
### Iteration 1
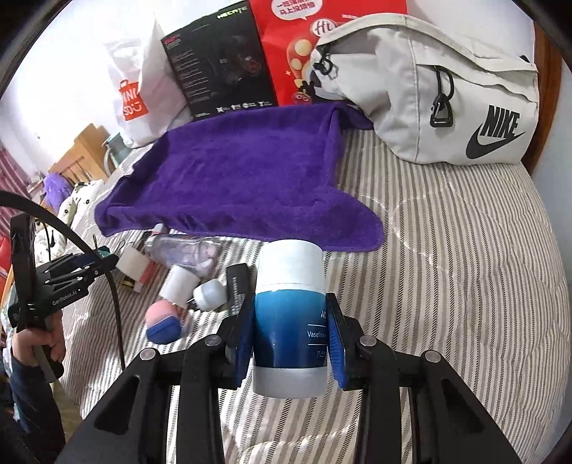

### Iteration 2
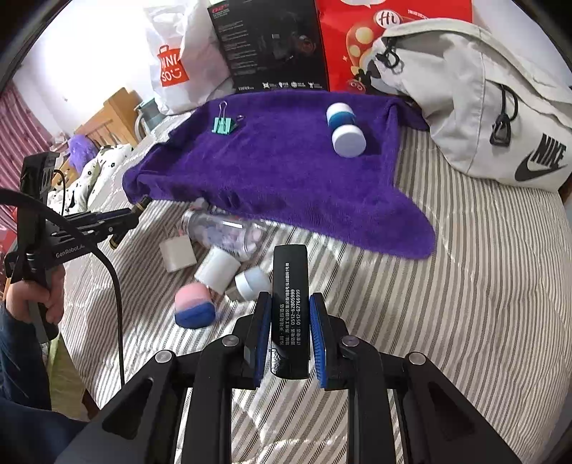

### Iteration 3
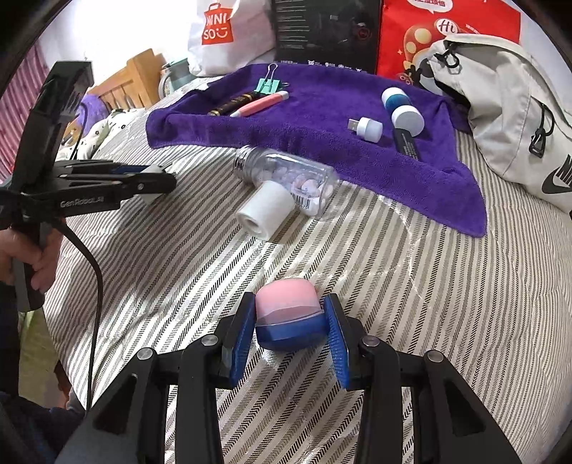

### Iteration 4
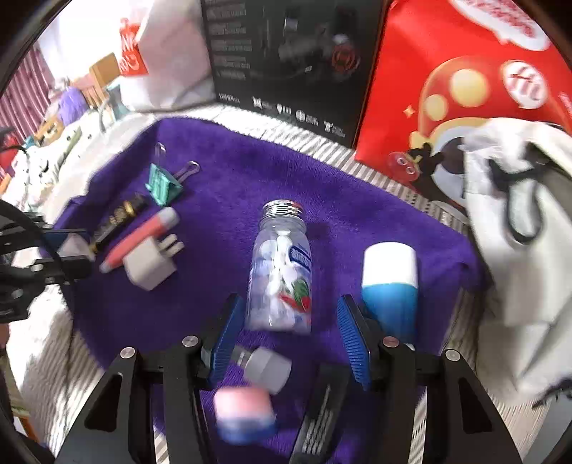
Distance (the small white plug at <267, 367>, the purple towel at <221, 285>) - 0.07 metres.
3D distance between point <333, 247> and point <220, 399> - 0.13 metres.
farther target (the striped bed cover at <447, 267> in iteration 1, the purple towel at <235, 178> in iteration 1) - The purple towel.
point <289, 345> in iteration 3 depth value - 0.10 metres.
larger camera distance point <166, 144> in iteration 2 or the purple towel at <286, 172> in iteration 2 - Point <166, 144> in iteration 2.
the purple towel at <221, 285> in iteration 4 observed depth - 0.15 metres.
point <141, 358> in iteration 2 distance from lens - 0.16 metres.
